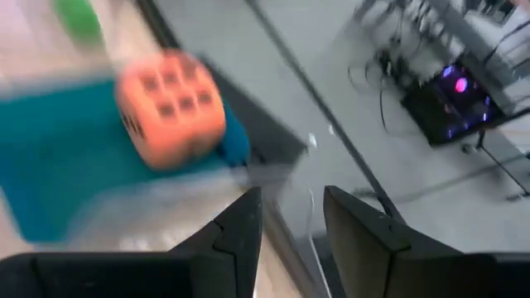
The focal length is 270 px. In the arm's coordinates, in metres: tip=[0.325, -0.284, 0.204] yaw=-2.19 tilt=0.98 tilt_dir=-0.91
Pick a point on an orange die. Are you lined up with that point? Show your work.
Orange die: pixel (170, 108)
Going straight down, the gripper lands at: (199, 266)
Error right in the image ≈ -0.058 m
Error up in the image ≈ 0.111 m
Image right, in the arm's axes = (cos(yaw), sin(yaw)) = (cos(-2.19), sin(-2.19)) = (-0.580, -0.814)
Image up, in the arm's axes = (-sin(yaw), cos(yaw)) = (0.814, -0.580)
Move = error right · image right + error up · image up = -0.058 · (-0.580, -0.814) + 0.111 · (0.814, -0.580) = (0.124, -0.017) m
New position = tip + move = (0.325, -0.284) + (0.124, -0.017) = (0.449, -0.301) m
Distance to move = √(0.124² + (-0.017)²) = 0.125 m
Lined up (within 0.02 m)? 0.125 ≥ 0.02, so no
